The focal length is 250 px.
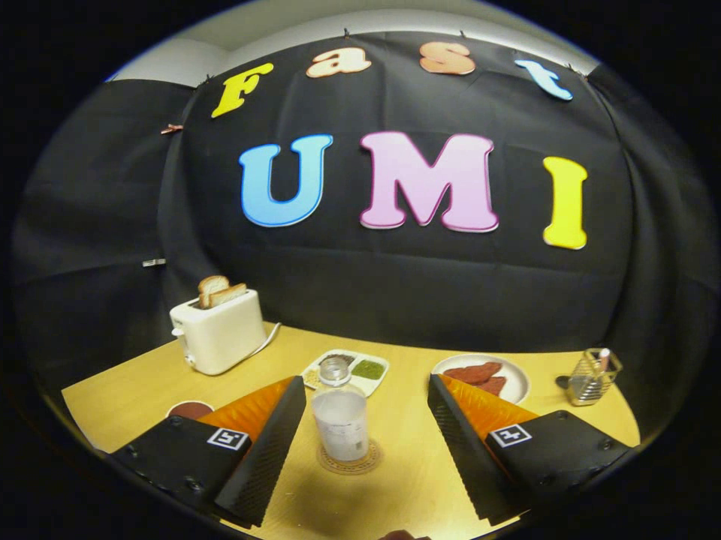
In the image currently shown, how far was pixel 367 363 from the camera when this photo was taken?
490mm

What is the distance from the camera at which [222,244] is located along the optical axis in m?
0.757

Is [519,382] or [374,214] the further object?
[374,214]

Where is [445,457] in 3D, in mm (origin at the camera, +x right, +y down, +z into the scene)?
(114, 293, 224)

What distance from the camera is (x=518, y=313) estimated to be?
21.96 inches

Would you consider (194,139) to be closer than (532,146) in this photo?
No

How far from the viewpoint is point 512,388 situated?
0.354 metres

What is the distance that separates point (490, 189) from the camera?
537 mm

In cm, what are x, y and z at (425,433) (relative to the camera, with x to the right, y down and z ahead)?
(9.6, 28.2, 28.4)

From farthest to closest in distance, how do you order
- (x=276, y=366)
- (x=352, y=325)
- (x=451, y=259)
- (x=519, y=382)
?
(x=352, y=325) > (x=451, y=259) > (x=276, y=366) > (x=519, y=382)

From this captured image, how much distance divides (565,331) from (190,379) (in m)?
0.998

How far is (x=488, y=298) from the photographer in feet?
1.883

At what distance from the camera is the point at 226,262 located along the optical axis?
76.6cm

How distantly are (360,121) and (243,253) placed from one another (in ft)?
1.926

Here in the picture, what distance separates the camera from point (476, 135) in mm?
522

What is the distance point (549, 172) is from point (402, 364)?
2.306 feet

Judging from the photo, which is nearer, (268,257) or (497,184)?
(497,184)

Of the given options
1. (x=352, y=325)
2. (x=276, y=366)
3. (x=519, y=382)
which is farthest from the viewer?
(x=352, y=325)

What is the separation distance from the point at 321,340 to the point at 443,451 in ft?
1.447

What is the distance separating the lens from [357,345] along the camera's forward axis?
0.587m

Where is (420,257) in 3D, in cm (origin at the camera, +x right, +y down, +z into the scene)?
(14.9, -3.6, 60.3)

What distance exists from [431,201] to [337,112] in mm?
432

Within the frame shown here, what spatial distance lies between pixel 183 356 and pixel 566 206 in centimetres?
113.3
